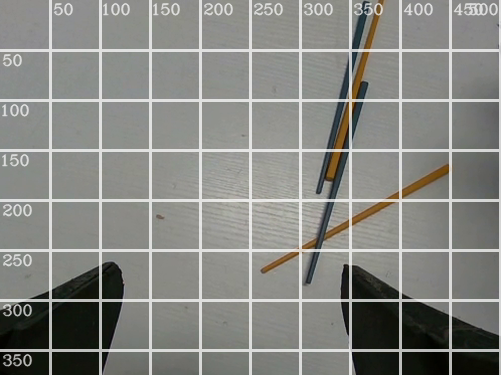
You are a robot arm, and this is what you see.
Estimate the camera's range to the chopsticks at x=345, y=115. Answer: 0.346 meters
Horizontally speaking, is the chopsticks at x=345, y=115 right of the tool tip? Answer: Yes
